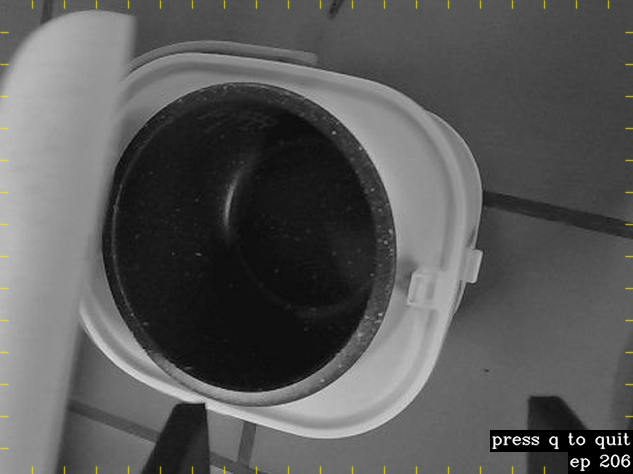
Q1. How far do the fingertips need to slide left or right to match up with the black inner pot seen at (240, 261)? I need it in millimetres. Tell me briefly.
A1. About 61 millimetres left.

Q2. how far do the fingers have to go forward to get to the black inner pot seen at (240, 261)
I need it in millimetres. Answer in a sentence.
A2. That'd be 232 millimetres.

